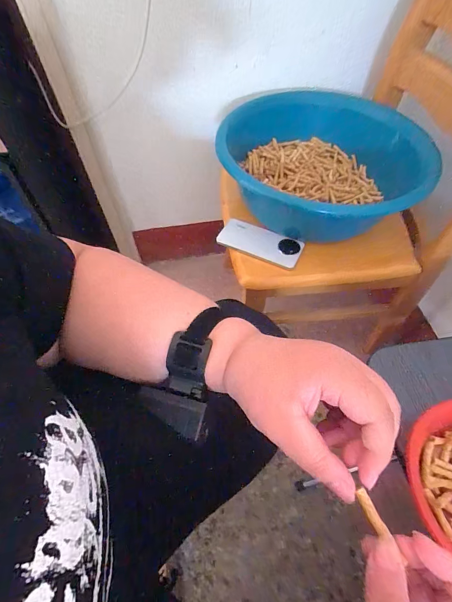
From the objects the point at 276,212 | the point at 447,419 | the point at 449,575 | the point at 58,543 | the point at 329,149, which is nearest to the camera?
the point at 58,543

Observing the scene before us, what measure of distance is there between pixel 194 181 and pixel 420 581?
0.936 m

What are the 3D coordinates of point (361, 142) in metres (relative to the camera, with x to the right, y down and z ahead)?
(0.301, -0.354, 0.688)

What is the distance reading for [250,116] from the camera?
2.158 feet

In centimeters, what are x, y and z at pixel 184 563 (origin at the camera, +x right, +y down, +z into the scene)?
(-9.0, 56.3, 66.3)

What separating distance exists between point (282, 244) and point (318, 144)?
0.303 metres

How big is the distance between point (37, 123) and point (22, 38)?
0.178 m

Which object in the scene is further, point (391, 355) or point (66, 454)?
point (391, 355)

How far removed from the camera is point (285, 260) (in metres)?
0.591

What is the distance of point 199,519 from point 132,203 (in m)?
0.865

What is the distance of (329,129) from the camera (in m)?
0.699

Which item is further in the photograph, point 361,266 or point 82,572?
point 361,266

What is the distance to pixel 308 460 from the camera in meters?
0.215

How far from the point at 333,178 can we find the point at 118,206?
2.133 ft

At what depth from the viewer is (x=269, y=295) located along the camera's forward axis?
0.618 meters

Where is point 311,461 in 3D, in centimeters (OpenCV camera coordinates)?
(5.9, 11.1, 21.4)

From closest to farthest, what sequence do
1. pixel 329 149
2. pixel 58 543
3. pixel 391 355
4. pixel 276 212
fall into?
pixel 58 543, pixel 391 355, pixel 276 212, pixel 329 149

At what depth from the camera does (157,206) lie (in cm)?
99.0

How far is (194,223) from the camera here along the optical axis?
1051 mm

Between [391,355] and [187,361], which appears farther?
[391,355]

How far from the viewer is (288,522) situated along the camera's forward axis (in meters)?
0.706

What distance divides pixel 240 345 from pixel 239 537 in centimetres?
66.1

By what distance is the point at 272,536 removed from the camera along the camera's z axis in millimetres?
696
